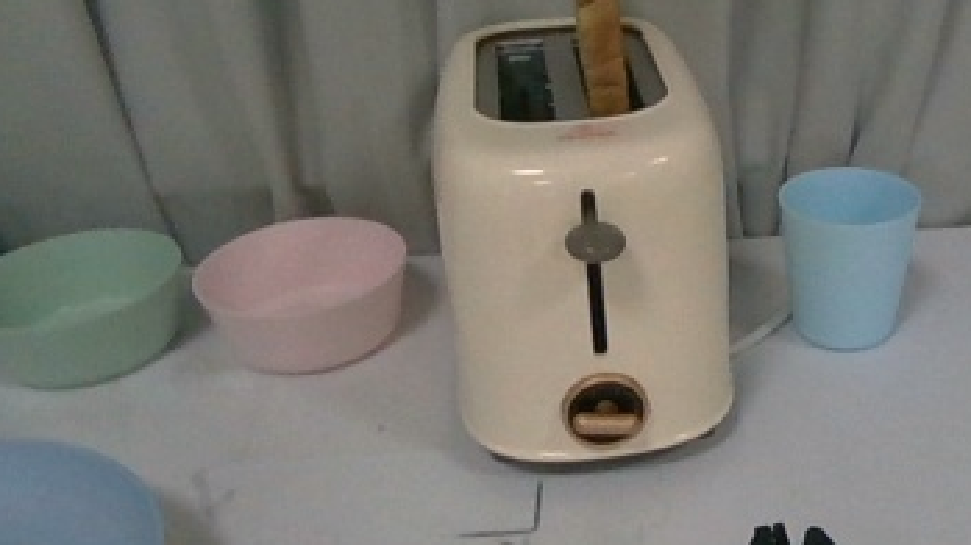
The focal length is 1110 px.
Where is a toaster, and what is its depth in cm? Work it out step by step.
Position in the image: (582, 223)
Endpoints: (444, 249), (725, 229)
Span in pixels = √((725 − 444)² + (249 − 229)²) = 282 px
Actual span ≈ 12.5 cm
Distance = focal length × actual span / span in pixels = 1110 × 12.5 / 282 = 49.2 cm
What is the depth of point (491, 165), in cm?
46.5
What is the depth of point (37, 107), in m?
0.641
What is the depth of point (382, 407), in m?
0.586
